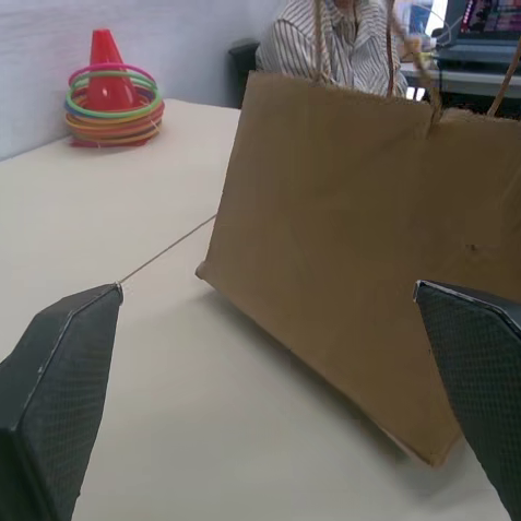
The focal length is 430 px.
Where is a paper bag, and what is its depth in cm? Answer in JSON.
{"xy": [359, 196], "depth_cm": 21.9}
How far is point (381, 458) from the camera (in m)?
0.233
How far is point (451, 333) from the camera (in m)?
0.087
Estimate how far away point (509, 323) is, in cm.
7.2
